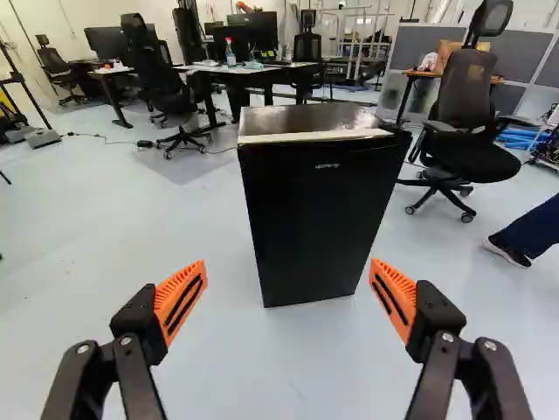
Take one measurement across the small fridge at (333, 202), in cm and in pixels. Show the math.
Physical size: about 45.4 cm
Edges: (247, 208), (389, 199)
Size in the image = sqrt((389 - 247)^2 + (208 - 199)^2) = 142 px
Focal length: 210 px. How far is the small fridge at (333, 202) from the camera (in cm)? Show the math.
Distance from the camera = focal length * physical size / size in the image = 210 * 45.4 / 142 = 67.1 cm
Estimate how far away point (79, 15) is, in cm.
394.1
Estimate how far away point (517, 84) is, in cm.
244.4
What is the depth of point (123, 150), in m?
2.526
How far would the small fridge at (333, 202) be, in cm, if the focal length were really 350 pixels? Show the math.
Distance from the camera = focal length * physical size / size in the image = 350 * 45.4 / 142 = 111.9 cm
